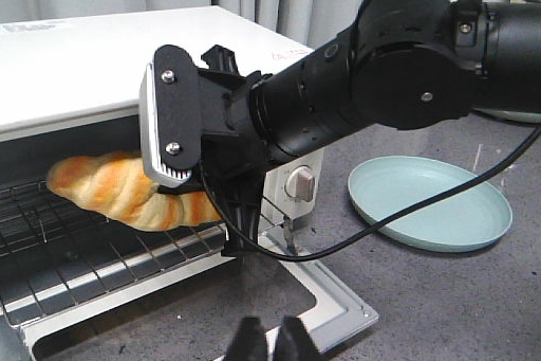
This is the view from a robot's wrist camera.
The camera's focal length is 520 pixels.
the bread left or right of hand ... left
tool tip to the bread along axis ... 29 centimetres
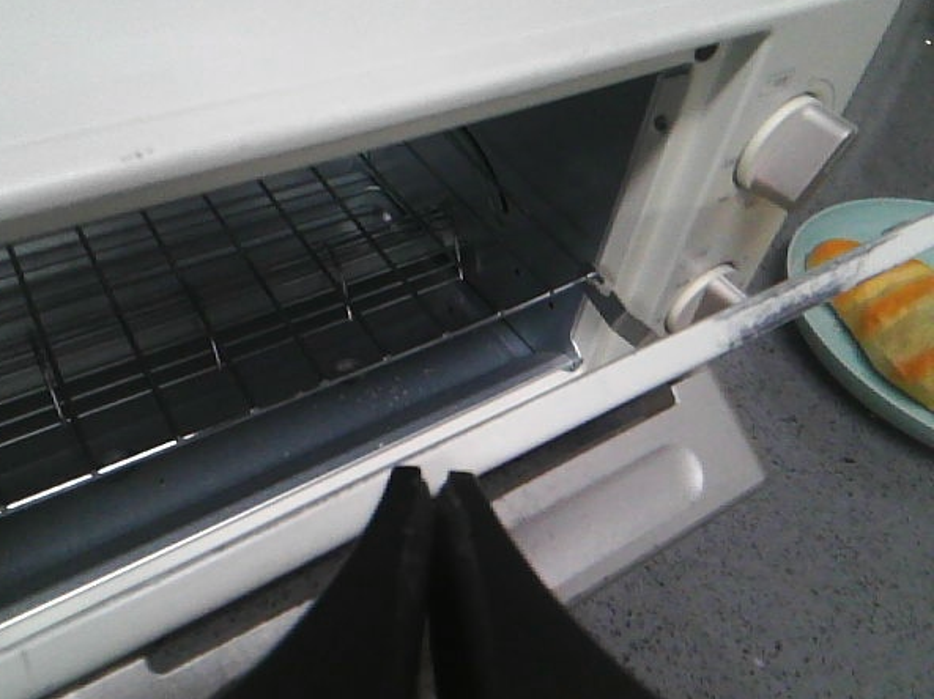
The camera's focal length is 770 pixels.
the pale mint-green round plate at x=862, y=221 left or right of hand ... right
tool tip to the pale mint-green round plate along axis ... 30 centimetres
